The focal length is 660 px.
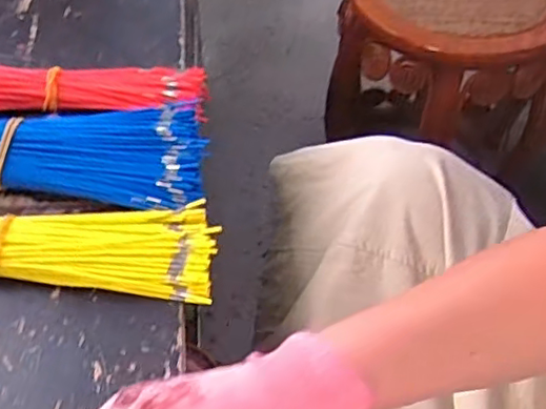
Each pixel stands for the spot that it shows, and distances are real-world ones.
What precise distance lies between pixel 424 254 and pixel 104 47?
1.226ft

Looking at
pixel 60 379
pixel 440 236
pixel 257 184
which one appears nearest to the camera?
pixel 60 379

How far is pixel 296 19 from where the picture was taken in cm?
151.9

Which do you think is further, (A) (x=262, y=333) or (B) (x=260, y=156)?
(B) (x=260, y=156)

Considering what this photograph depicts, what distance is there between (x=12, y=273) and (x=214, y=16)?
1199 millimetres

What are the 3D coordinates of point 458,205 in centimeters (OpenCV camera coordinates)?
(13.7, 0.1, 52.3)

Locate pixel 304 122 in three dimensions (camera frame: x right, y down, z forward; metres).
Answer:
(0.060, -0.167, 1.375)

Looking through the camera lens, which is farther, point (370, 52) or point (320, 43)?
point (320, 43)

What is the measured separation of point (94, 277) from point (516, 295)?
0.265 meters

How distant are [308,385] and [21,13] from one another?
543 mm

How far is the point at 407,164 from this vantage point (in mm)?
548

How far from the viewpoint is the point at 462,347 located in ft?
1.147

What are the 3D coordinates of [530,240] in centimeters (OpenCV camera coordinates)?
(14.3, 2.0, 39.7)

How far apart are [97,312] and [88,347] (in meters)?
0.027

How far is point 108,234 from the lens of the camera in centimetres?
46.8

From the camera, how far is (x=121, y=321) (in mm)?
445

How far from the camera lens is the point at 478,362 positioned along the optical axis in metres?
0.359

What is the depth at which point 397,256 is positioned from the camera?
52.3 centimetres

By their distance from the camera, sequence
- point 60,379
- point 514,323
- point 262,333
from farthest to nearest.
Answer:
point 262,333
point 60,379
point 514,323

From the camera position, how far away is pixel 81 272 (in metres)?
0.452

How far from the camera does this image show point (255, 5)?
1592 millimetres

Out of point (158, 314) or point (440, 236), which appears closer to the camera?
point (158, 314)

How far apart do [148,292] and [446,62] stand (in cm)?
62.8
